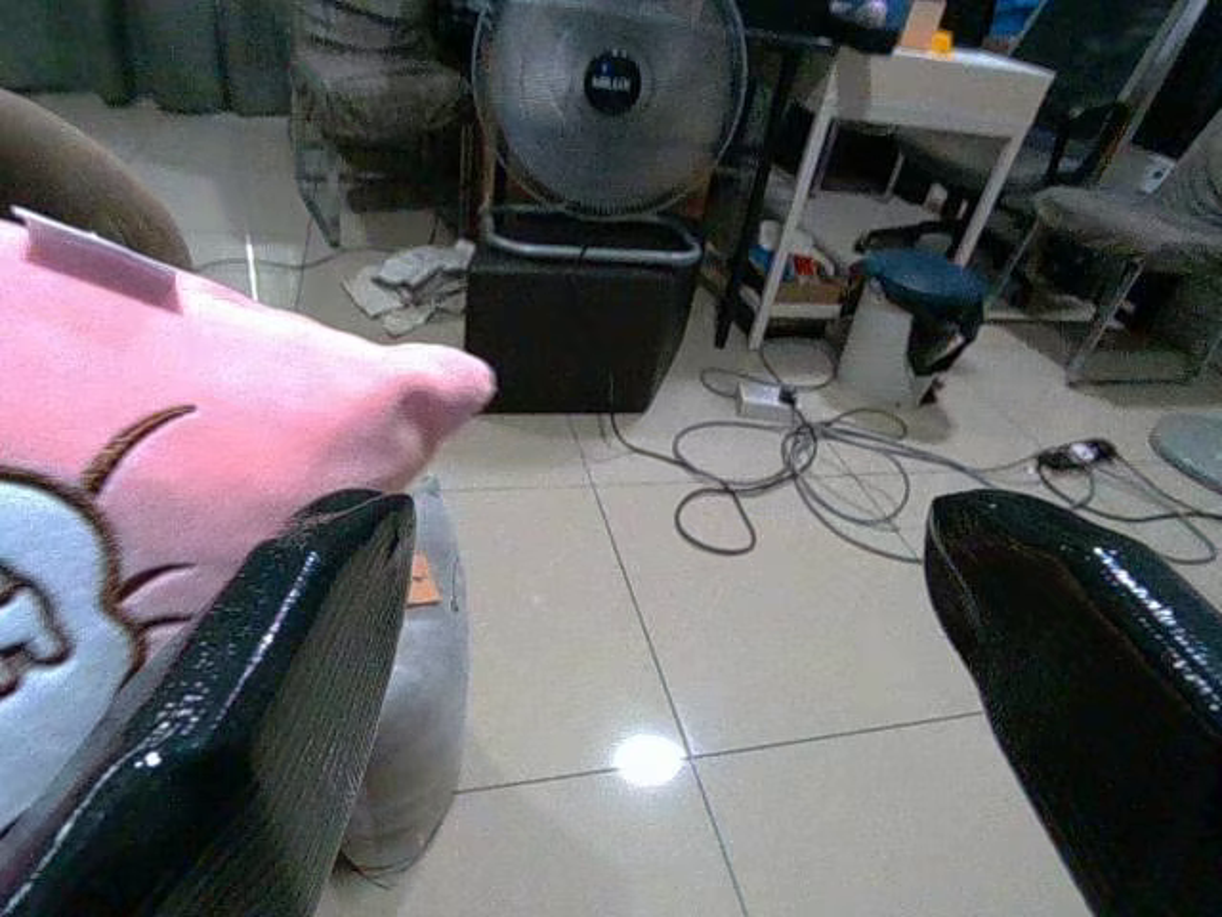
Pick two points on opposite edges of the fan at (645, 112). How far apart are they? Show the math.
Physical size ≈ 44.4 cm
Edge pixels: (480, 112), (739, 112)
Size in pixels = 739 - 480 = 259 px
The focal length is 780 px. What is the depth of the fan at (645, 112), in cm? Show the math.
Distance = focal length * physical size / size in pixels = 780 * 44.4 / 259 = 133.7 cm
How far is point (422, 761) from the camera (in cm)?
67.6
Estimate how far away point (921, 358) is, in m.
1.630
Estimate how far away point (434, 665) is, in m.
0.644
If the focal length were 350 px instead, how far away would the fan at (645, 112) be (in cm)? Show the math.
Distance = focal length * physical size / size in pixels = 350 * 44.4 / 259 = 60.0 cm
